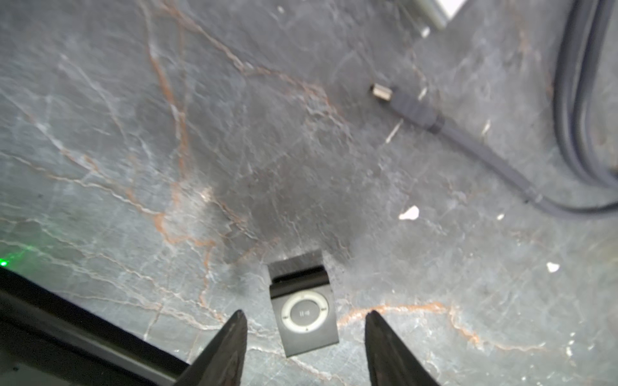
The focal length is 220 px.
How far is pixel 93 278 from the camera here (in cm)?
9.2

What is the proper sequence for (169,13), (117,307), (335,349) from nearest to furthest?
(169,13)
(117,307)
(335,349)

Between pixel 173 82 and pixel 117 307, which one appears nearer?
pixel 173 82

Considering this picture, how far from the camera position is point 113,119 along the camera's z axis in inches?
3.00

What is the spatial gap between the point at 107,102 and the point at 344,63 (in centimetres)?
8.6

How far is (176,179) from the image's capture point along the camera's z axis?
8.6 cm

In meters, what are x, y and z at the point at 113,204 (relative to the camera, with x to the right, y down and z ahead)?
(-0.076, 0.003, 0.085)

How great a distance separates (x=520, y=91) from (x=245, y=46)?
12.2 centimetres

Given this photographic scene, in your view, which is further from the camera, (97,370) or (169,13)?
(97,370)

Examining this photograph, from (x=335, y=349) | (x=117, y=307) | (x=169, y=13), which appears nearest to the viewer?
(x=169, y=13)

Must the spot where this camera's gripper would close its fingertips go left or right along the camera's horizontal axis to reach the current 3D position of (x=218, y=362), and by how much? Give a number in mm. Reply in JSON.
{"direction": "left", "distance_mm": 27}

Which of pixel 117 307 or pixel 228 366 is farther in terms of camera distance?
pixel 117 307

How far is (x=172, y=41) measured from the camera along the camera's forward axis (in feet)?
0.238

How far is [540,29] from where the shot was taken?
0.092m

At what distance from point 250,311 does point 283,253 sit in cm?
3.5

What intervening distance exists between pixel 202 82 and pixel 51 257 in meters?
0.090

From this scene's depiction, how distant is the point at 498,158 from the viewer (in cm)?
10.7

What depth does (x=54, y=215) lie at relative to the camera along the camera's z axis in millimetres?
82

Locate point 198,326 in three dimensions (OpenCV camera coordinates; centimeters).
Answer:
(-5.4, 6.2, 10.8)

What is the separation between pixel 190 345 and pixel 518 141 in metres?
0.191

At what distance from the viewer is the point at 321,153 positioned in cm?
9.2

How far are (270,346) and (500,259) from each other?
0.470 feet

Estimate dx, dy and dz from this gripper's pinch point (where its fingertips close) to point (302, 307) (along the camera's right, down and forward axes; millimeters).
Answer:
(-2, -1, 5)

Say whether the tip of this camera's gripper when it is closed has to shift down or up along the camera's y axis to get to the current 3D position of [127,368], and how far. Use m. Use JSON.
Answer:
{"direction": "down", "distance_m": 0.029}

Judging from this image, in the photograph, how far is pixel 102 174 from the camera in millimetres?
81

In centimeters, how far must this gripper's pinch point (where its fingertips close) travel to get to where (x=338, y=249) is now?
3.2

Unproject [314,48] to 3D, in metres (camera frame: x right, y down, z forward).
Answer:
(0.003, -0.051, 0.080)
